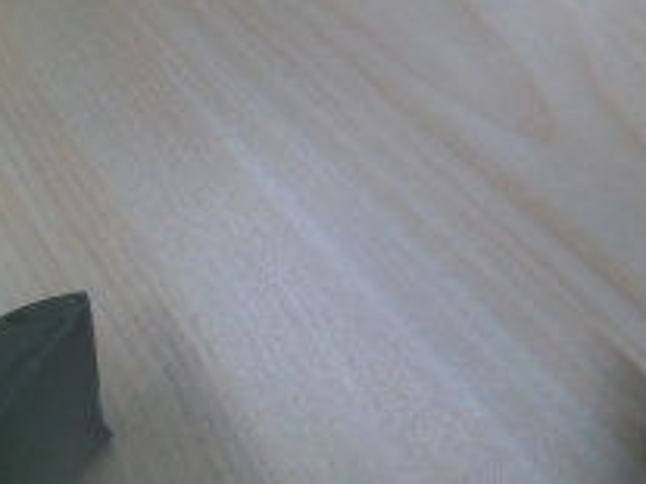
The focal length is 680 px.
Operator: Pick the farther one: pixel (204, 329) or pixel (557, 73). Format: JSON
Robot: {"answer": "pixel (557, 73)"}
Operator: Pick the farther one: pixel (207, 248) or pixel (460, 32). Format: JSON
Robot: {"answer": "pixel (460, 32)"}
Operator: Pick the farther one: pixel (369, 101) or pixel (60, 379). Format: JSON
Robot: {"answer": "pixel (369, 101)"}
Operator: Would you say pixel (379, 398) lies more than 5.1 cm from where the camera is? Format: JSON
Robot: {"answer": true}
